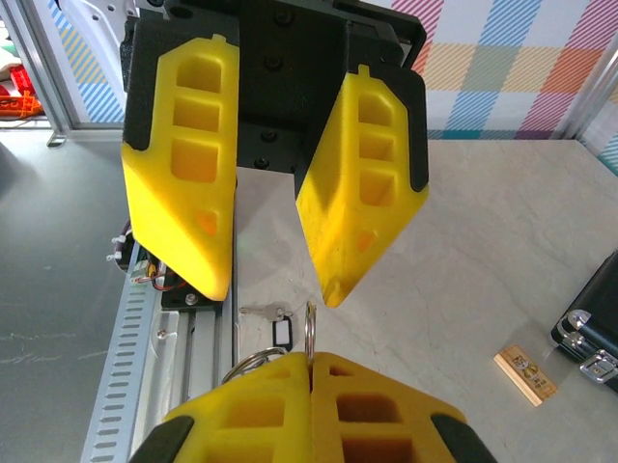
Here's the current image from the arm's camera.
1. Sideways distance, fingertips to the silver key at column 271, row 313?
1.6 inches left
2. How far does the arm still need to advance before the fingertips are even with the silver key at column 271, row 313?
11.5 inches
